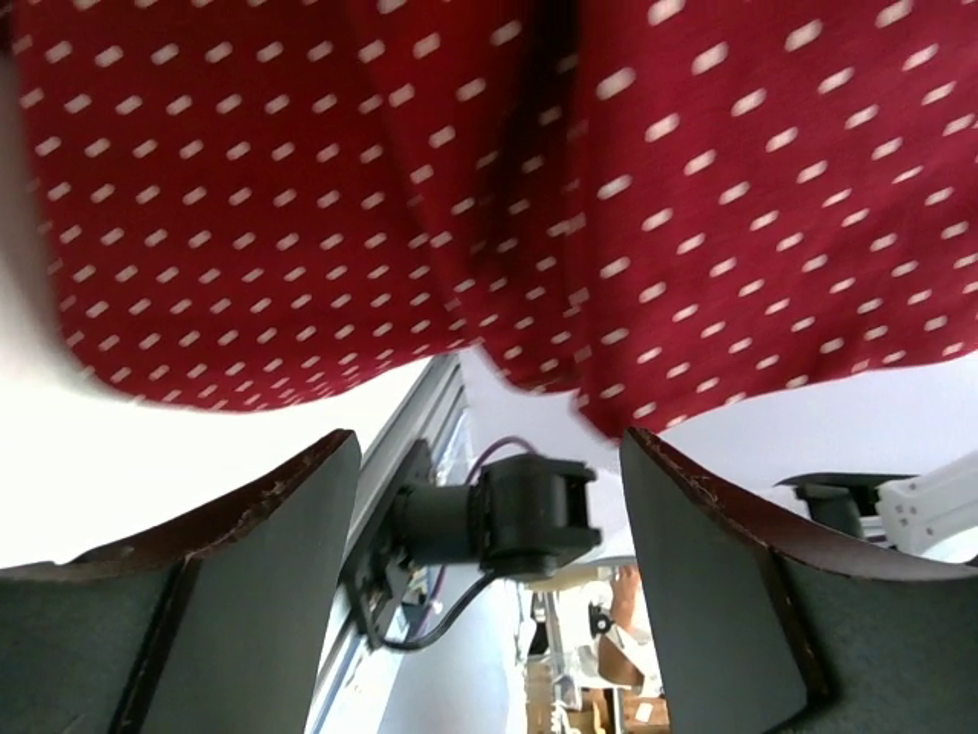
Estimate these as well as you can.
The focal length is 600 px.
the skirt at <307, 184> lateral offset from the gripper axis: 48 mm left.
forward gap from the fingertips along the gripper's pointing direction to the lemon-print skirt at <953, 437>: No lemon-print skirt in this image.
